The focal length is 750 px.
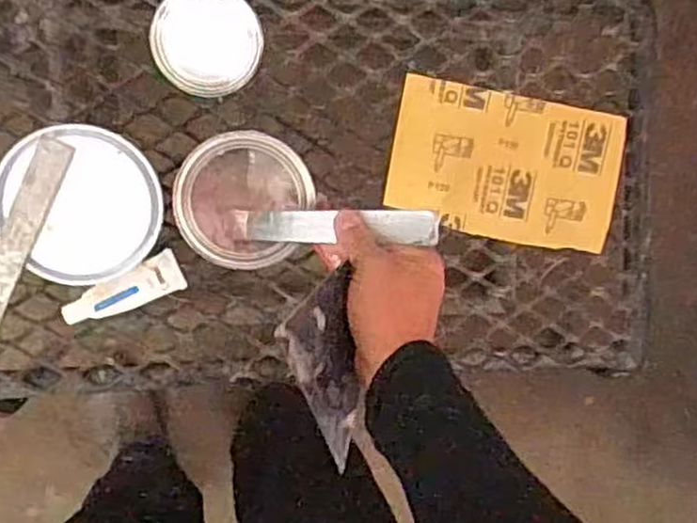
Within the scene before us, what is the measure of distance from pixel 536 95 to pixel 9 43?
18.70 inches

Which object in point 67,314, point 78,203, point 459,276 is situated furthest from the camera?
point 459,276

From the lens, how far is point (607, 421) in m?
1.28

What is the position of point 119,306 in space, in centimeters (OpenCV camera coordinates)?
(-20.4, 4.0, 68.6)

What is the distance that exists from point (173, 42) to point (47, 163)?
158 millimetres

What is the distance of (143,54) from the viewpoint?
2.215ft

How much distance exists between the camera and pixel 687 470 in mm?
1299

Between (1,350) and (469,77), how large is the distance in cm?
49.6

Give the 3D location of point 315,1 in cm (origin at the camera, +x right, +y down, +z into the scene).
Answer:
(-2.9, -23.5, 68.4)

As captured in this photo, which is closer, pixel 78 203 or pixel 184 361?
pixel 78 203

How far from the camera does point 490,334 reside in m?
0.76

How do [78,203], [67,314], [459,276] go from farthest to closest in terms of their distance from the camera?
[459,276] → [67,314] → [78,203]

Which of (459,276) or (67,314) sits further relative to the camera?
(459,276)

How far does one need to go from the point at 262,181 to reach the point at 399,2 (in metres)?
0.21

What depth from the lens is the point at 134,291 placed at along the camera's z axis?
2.273ft

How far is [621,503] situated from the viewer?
1.29 metres

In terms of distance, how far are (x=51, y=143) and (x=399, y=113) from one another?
305mm

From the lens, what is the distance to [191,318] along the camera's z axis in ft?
2.37

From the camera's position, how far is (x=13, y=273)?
0.60m

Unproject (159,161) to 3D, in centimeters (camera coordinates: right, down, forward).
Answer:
(-17.1, -9.1, 69.6)

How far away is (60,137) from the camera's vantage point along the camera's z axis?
1.948 feet

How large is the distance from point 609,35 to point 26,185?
54.2cm
